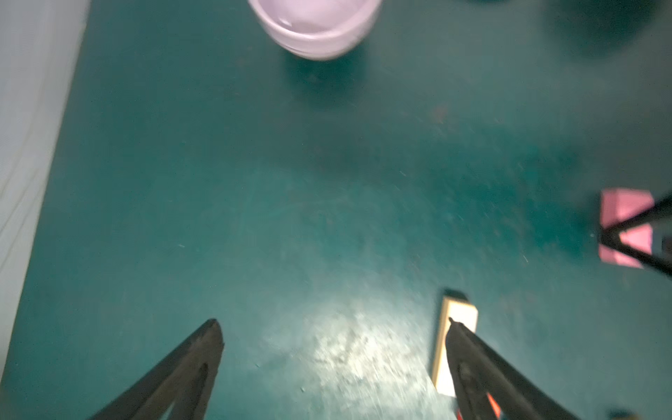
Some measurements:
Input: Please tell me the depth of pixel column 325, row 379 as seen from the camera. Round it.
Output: Approx. 23 cm
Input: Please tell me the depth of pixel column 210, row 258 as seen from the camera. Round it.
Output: Approx. 24 cm
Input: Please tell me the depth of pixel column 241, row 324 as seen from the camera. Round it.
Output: Approx. 24 cm
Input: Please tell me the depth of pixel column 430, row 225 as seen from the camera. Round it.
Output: Approx. 23 cm
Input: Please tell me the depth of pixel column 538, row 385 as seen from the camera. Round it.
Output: Approx. 21 cm
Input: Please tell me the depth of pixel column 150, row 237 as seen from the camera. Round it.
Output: Approx. 25 cm
